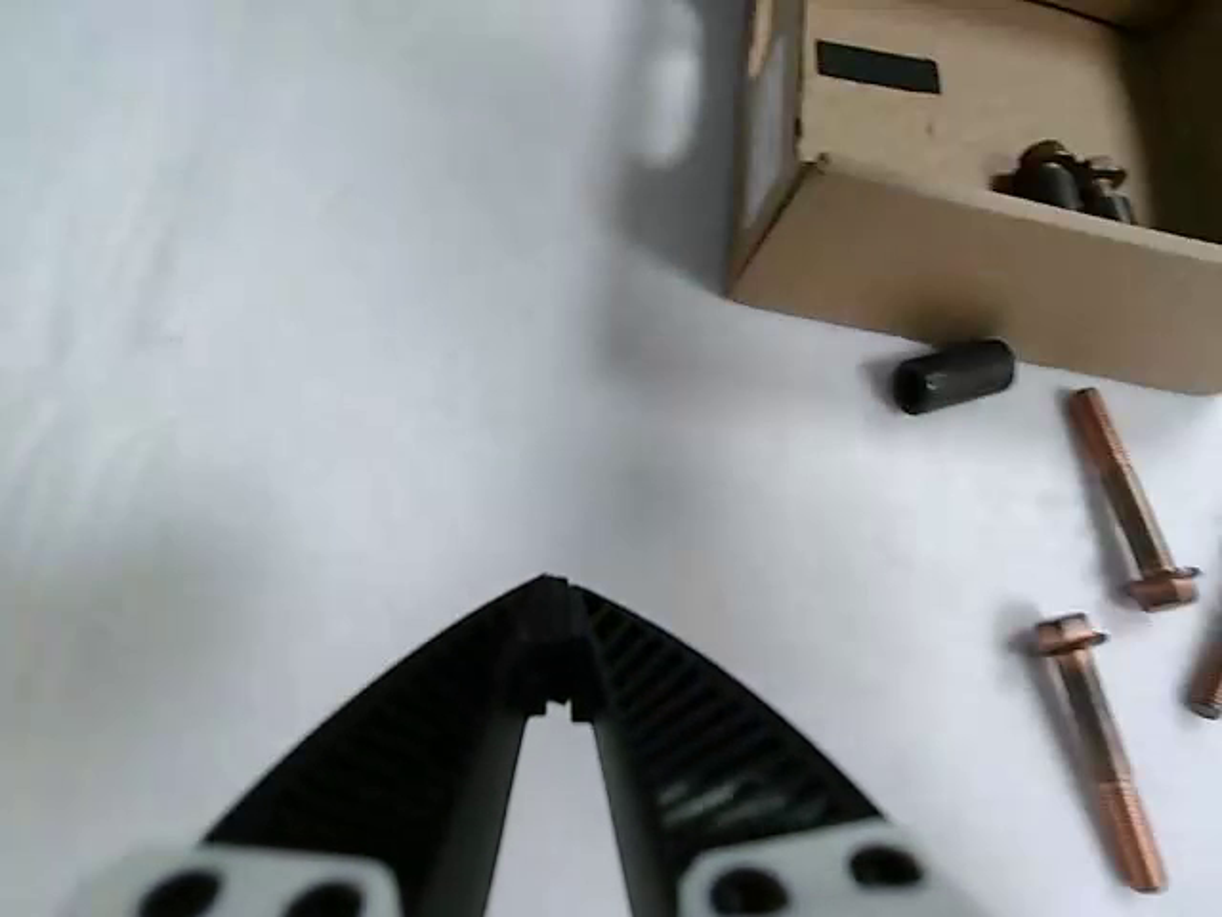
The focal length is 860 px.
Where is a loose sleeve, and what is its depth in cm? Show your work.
Pixel: (955, 373)
Endpoints: (890, 391), (1015, 357)
Span in pixels = √((1015 - 890)² + (391 - 357)²) = 130 px
True span ≈ 3.9 cm
Depth = focal length × true span / span in pixels = 860 × 3.9 / 130 = 25.8 cm
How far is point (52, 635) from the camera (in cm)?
19.7
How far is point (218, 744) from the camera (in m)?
0.20
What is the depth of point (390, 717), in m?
0.10
